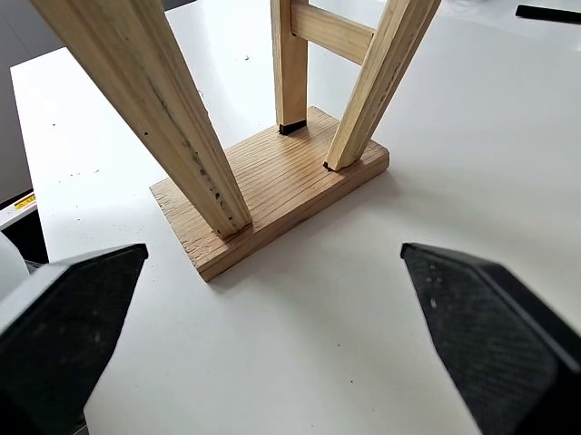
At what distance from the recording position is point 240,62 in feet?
1.666

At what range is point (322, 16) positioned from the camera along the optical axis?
23.5 centimetres

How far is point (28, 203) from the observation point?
843 millimetres

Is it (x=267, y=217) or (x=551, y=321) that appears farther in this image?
(x=267, y=217)

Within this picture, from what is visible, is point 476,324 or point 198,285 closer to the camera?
point 476,324

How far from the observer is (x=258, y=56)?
0.515m

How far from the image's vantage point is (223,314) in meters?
0.234

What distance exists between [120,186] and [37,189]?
0.388 ft

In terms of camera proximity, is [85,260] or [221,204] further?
[221,204]

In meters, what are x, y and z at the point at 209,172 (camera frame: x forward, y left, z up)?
(0.187, 0.051, 0.041)

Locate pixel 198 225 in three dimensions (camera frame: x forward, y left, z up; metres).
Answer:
(0.261, 0.081, 0.008)

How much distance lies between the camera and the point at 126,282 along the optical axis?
8.6 centimetres

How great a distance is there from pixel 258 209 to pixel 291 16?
178 mm

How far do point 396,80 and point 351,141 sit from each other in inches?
2.25

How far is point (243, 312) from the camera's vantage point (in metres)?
0.233

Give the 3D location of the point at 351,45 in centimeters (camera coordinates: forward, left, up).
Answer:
(22.4, -5.5, 15.3)

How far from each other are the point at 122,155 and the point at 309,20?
29.3cm

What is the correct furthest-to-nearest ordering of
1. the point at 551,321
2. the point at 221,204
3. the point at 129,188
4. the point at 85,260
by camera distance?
the point at 129,188, the point at 221,204, the point at 85,260, the point at 551,321

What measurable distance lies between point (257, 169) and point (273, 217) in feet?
0.248

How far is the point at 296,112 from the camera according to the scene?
31.7 cm

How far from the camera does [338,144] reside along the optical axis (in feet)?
0.859

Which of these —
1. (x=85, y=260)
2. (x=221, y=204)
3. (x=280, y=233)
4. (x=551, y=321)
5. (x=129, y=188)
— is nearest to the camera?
(x=551, y=321)

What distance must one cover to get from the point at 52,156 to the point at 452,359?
0.521 meters
